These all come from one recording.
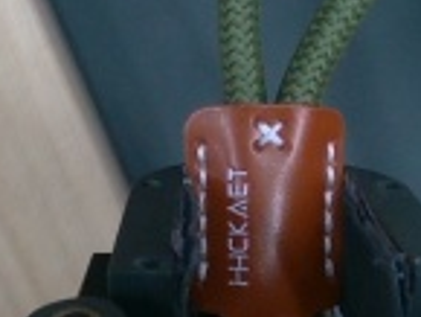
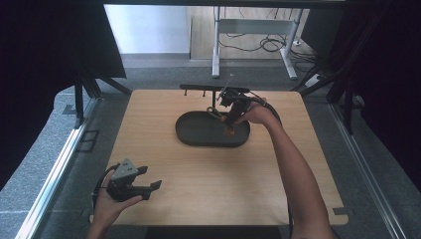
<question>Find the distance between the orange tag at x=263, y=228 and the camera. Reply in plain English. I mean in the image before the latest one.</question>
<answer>The orange tag at x=263, y=228 sits about 91 mm away.</answer>
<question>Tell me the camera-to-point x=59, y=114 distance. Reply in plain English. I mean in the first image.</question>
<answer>235 mm from the camera.</answer>
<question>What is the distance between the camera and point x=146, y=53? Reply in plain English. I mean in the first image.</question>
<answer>237 mm from the camera.</answer>
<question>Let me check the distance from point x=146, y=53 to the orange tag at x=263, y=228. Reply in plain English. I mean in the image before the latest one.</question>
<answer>157 mm</answer>
